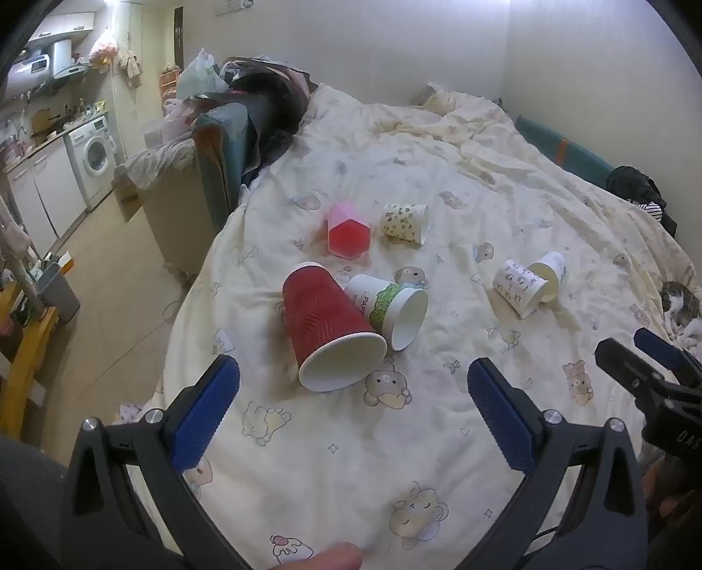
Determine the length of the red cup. 5.0 inches
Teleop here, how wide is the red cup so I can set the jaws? 2.8 inches
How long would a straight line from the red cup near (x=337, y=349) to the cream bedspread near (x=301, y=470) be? 4.3 inches
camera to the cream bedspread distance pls 7.0 inches
